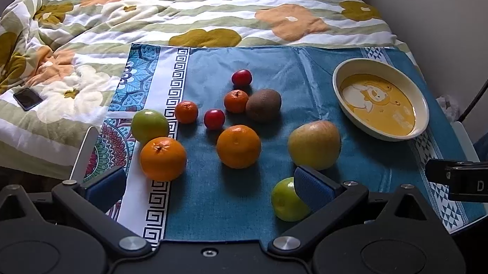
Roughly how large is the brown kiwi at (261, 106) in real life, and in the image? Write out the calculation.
Real size ≈ 5.6 cm
Edges: (245, 106), (281, 106)
Apparent size = 281 − 245 = 36 px
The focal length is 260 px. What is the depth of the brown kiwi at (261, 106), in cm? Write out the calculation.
Depth = focal length × real size / apparent size = 260 × 5.6 / 36 = 40.4 cm
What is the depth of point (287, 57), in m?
0.507
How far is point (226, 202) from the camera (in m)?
0.315
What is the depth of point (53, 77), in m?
0.833
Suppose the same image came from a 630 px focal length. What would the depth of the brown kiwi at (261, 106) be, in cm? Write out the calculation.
Depth = focal length × real size / apparent size = 630 × 5.6 / 36 = 98.0 cm
